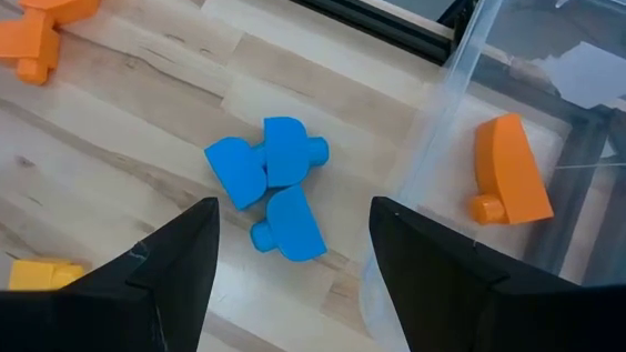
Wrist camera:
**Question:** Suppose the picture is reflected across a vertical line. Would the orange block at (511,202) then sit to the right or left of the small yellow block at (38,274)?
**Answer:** left

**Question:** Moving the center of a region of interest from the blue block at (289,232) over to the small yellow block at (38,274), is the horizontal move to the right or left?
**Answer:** left

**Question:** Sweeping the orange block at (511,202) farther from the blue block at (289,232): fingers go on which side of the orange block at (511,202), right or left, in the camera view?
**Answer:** left

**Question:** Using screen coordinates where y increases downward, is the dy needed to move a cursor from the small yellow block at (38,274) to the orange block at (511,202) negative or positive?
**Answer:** negative

